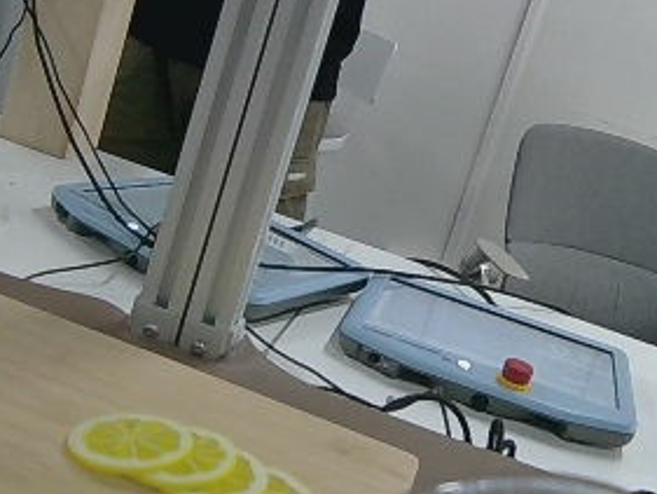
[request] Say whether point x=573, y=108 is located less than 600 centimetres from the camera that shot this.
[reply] Yes.
